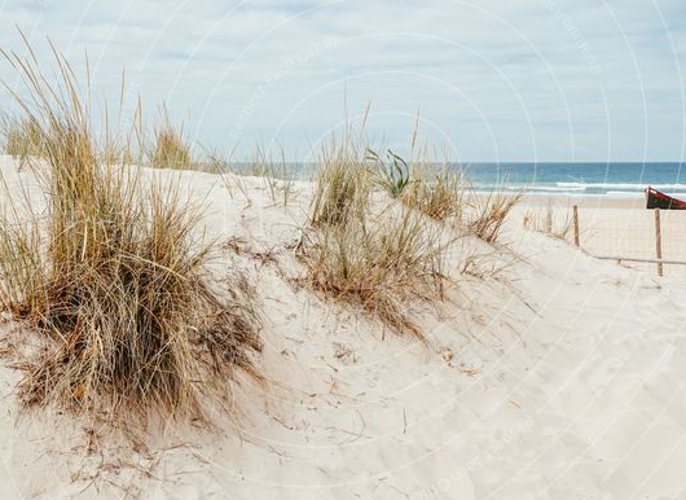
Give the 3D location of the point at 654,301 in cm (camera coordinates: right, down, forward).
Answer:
(277, 45, 575)

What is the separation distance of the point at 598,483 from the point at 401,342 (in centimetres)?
141

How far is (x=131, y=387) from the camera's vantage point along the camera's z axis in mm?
3020

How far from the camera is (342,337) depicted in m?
4.05

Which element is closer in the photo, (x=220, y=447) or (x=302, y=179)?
(x=220, y=447)

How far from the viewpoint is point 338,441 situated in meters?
3.31

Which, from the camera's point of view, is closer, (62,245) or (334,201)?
(62,245)

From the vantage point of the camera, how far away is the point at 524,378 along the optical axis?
13.7 ft

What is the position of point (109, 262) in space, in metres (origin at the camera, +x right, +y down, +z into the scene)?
(-1.10, 0.06, 3.21)

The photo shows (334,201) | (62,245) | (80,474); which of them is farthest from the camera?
(334,201)

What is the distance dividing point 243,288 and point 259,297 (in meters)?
0.13

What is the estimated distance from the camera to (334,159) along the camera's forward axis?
498 cm

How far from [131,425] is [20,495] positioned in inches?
19.7

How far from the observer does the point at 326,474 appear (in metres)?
3.08

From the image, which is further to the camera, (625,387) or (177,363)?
(625,387)

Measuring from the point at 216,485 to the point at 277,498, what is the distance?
0.87 ft

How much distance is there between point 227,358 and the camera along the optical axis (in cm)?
346

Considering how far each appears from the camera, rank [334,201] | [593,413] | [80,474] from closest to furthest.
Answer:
[80,474] → [593,413] → [334,201]

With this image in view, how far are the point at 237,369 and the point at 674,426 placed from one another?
2.49 m

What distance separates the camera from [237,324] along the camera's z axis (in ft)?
11.9

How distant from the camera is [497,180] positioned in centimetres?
610

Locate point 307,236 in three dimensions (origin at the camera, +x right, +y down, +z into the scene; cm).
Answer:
(-25, -10, 468)

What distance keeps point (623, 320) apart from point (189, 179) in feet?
11.8
